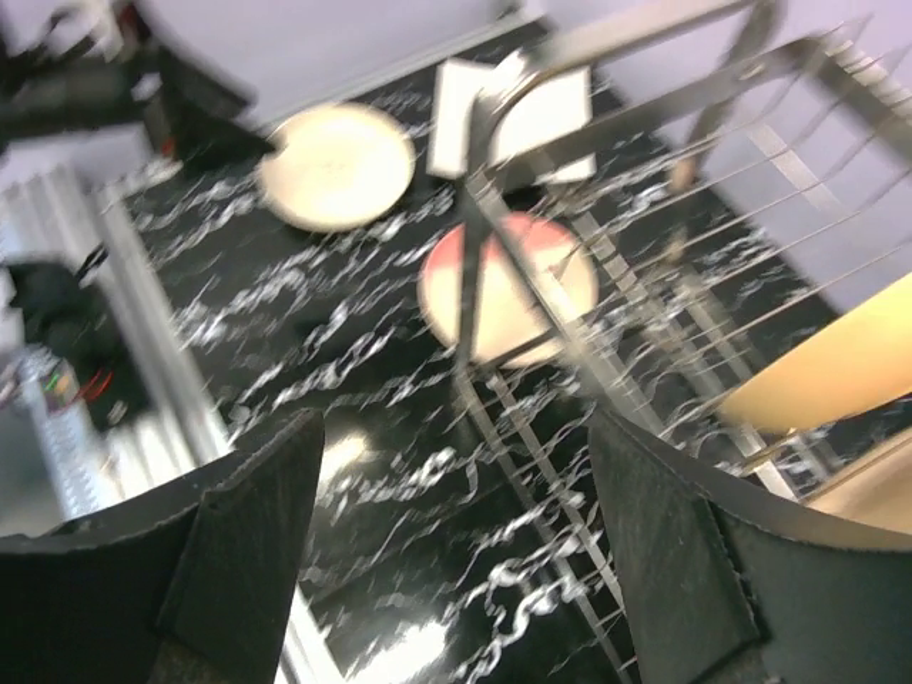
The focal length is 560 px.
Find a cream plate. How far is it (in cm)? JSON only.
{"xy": [847, 371], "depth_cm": 17.5}
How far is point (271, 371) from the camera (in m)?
0.646
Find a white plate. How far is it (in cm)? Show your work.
Location: (339, 170)
Edge pixels: (260, 168), (413, 168)
Apparent span = 413 - 260 = 153 px
Actual span: about 20.8 cm
Depth = focal length * actual span / apparent span = 560 * 20.8 / 153 = 76.1 cm
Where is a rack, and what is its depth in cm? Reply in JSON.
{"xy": [660, 302], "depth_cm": 67.3}
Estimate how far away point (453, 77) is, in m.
0.796
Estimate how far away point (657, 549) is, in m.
0.098
